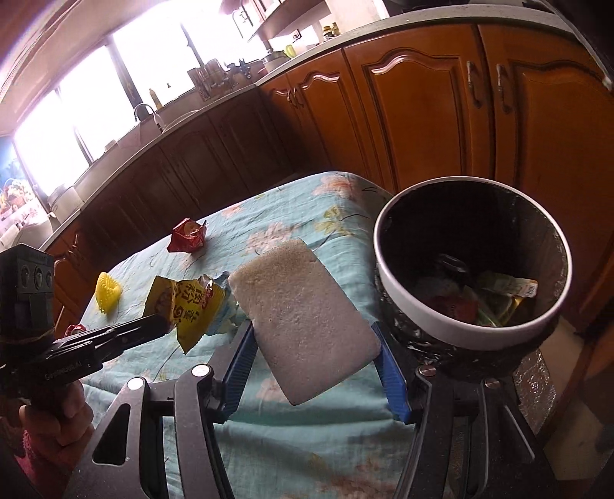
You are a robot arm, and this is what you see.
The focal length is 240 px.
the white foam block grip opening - 48 millimeters
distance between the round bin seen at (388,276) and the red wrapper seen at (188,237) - 341 millimeters
